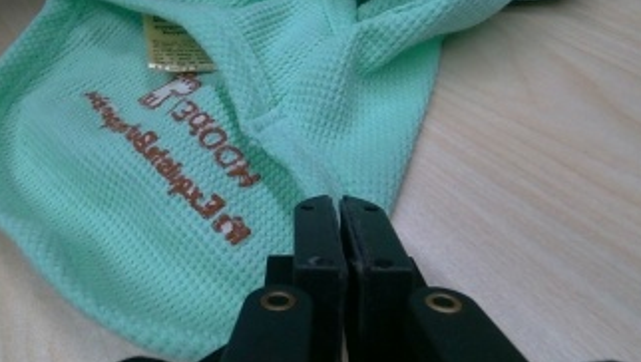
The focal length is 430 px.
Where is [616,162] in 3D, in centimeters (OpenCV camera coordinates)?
(8.8, -0.6, 13.5)

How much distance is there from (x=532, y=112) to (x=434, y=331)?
0.11 m

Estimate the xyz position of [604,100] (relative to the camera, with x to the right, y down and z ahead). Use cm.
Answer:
(9.2, -2.6, 14.8)

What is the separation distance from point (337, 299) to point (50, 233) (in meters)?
0.09

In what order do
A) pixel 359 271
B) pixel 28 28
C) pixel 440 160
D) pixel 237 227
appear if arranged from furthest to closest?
pixel 28 28 > pixel 440 160 > pixel 237 227 > pixel 359 271

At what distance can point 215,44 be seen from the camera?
0.15 m

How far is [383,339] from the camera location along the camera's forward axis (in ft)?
0.24

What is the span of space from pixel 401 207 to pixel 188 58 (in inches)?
3.82

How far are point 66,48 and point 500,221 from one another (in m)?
0.18

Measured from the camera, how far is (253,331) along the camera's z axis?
6.1 centimetres

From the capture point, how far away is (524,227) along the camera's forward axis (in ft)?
0.41

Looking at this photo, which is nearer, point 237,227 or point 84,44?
point 237,227

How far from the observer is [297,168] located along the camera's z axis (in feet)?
0.38

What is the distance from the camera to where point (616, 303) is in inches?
4.45

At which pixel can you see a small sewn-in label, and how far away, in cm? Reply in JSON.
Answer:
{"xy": [174, 42], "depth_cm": 16.5}

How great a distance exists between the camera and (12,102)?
161mm

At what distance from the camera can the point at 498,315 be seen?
11.3 centimetres

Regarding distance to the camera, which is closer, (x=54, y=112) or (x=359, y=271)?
(x=359, y=271)
